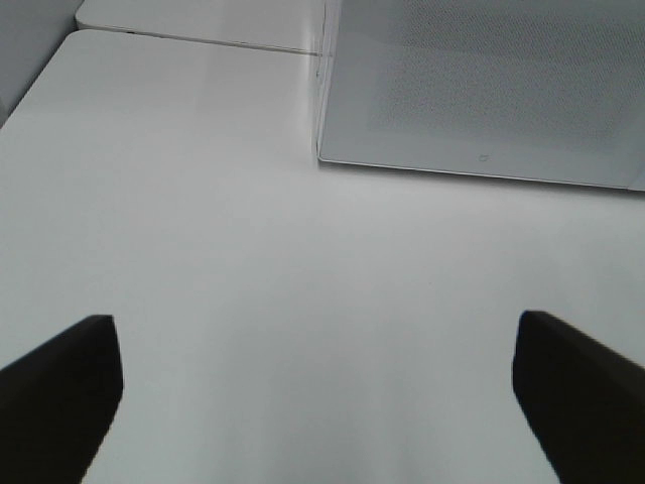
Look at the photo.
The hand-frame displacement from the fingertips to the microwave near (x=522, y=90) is 18.0 centimeters right, 2.3 centimeters up and 34.3 centimeters forward.
